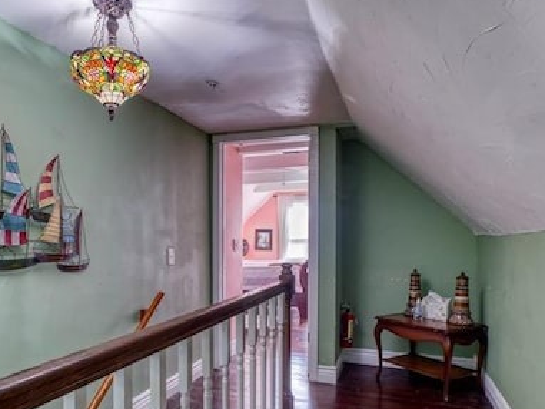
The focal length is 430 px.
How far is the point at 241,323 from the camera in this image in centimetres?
176

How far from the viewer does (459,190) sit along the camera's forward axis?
2.75m

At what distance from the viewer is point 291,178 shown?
7201 mm

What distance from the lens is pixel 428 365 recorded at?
353 cm

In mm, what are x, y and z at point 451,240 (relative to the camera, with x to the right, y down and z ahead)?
(1587, 337, 3947)

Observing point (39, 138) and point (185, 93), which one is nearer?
point (39, 138)

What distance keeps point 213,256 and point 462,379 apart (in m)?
2.30

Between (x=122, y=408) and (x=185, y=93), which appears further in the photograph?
(x=185, y=93)

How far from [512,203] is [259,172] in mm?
4697

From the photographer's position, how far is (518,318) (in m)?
2.60

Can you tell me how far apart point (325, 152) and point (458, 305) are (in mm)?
1605

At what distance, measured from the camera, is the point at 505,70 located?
1215 mm

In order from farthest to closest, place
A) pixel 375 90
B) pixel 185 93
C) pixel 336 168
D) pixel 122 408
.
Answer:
pixel 336 168
pixel 185 93
pixel 375 90
pixel 122 408

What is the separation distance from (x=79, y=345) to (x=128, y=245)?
672 mm

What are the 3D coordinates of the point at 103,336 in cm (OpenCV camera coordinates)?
(-98, 77, 236)

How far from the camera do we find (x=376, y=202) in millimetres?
4151

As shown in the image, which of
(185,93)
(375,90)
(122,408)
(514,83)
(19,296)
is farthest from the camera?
(185,93)

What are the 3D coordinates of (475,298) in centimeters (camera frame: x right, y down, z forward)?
(180, 85, 392)

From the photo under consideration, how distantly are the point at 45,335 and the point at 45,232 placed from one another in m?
0.50

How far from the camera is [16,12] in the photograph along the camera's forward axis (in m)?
1.75

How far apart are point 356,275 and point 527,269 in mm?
1853

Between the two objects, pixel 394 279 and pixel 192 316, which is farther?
pixel 394 279

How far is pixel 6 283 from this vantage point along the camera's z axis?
5.81 ft
